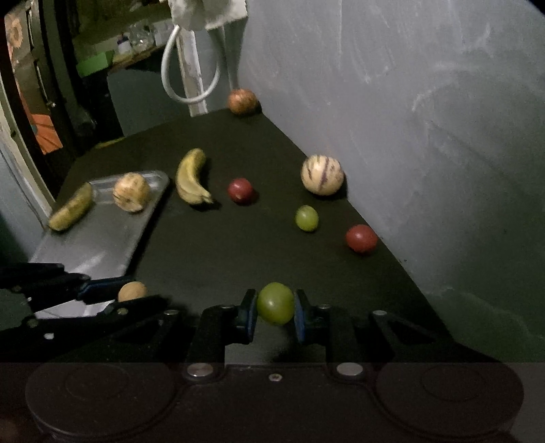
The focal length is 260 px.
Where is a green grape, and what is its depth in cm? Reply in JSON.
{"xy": [307, 219], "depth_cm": 26.8}
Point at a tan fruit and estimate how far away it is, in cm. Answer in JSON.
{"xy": [131, 189], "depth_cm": 28.5}
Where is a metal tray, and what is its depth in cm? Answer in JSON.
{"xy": [99, 246], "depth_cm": 28.0}
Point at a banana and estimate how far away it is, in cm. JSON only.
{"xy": [78, 205], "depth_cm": 30.8}
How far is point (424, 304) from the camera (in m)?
0.212
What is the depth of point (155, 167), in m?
0.397
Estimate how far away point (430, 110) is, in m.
0.153
